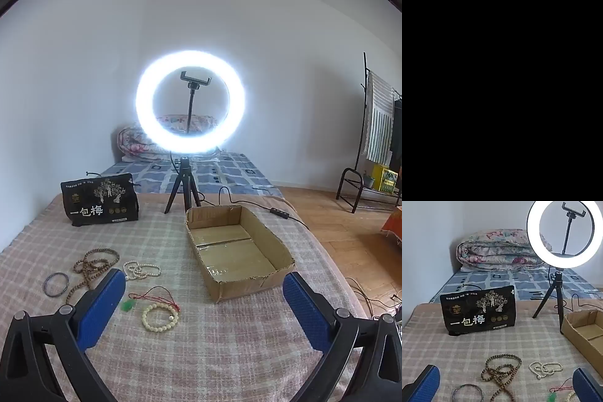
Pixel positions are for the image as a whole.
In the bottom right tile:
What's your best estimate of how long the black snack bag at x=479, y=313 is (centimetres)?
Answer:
23.6
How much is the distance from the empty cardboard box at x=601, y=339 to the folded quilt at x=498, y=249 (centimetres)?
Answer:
100.3
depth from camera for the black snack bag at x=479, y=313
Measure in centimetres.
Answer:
53.3
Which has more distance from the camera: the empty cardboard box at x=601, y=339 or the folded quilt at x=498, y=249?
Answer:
folded quilt
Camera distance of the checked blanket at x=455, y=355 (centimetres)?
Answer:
45.5
